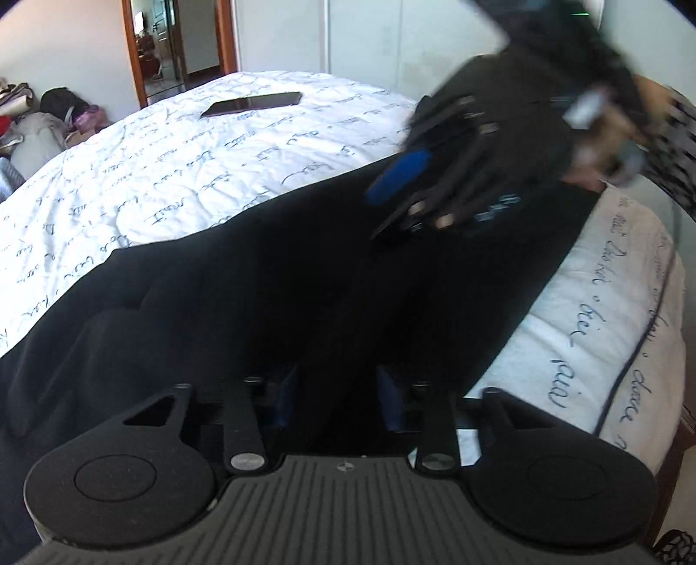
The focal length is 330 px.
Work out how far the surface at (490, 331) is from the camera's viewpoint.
174 mm
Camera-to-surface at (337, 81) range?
495 mm
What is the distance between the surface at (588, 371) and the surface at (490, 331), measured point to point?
74 mm
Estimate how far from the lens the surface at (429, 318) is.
180 mm
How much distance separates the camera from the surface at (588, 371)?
153 mm
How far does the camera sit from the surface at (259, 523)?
43 mm
